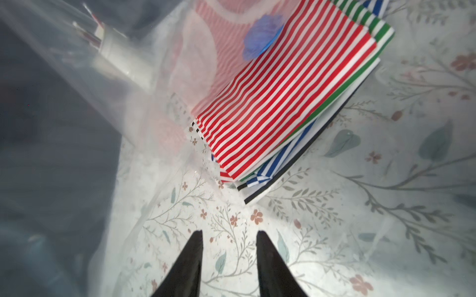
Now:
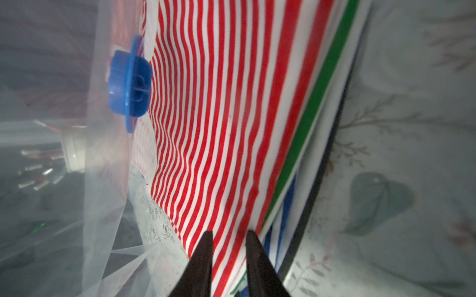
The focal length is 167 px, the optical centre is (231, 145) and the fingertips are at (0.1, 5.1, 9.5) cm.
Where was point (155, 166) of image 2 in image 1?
[205, 94]
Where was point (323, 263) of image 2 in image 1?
[305, 171]
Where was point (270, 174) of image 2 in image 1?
[310, 110]
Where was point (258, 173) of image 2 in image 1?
[305, 107]
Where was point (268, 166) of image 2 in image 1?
[312, 105]
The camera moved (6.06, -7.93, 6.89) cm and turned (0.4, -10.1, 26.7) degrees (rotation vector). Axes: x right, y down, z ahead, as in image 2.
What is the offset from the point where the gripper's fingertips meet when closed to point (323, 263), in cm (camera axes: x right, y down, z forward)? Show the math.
Match in image 1: (305, 171)
Lens distortion: small
With the camera's turn undone = (305, 171) rotated by (-0.4, 10.1, -26.7) degrees = (347, 128)
Shift in y = 128 - 263 = -135 px
Pixels from centre = 128 - 145 = -17 px
Depth = (focal length × move down - pixels from centre × move ahead) / shift = (167 × (-7.93) - (-17) × 6.89) / (-135) = (-1324.31 - (-117.13)) / (-135) = -1207.18 / (-135) = 8.9 cm
Right of the camera ≈ 5.0 cm
Down from the camera ≈ 5.9 cm
From the fingertips = (right, down, depth) - fingertips = (5.0, 5.9, 8.9) - (0.1, 5.1, 9.5) = (4.9, 0.8, -0.6) cm
Between the fingers? maybe
